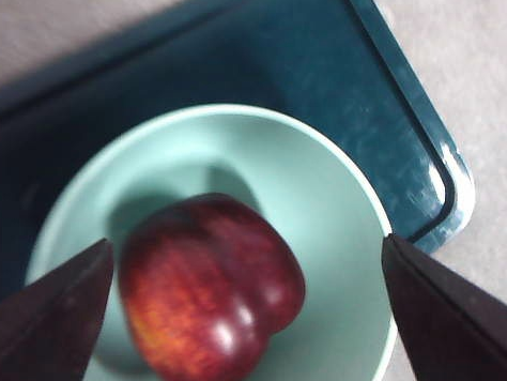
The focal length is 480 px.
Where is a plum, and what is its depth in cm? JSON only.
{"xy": [211, 288], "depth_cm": 15.9}
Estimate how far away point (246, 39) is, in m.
0.232
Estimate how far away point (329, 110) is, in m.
0.239
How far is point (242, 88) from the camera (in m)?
0.228
